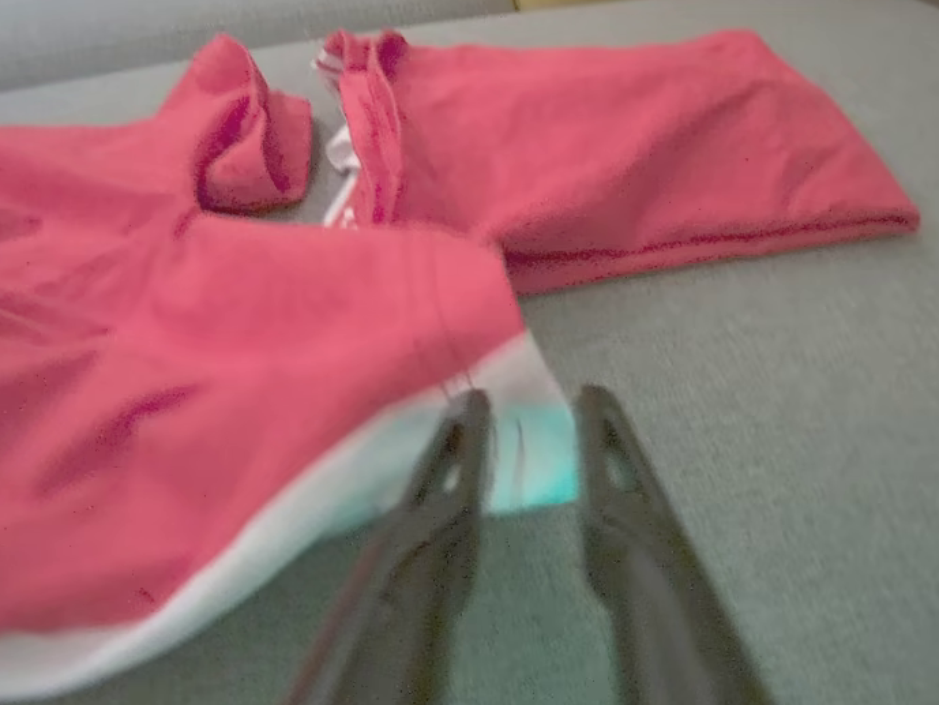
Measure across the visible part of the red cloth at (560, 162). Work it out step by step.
Physical size ≈ 19.5 cm
Opposite edges: (361, 162), (882, 162)
Size in pixels = 882 - 361 = 521 px
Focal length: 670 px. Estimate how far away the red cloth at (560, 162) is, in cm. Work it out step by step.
Distance = focal length * physical size / size in pixels = 670 * 19.5 / 521 = 25.1 cm
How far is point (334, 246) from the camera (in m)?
0.173
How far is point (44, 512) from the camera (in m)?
0.146
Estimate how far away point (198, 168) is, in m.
0.261
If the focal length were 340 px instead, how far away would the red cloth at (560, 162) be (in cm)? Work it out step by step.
Distance = focal length * physical size / size in pixels = 340 * 19.5 / 521 = 12.7 cm
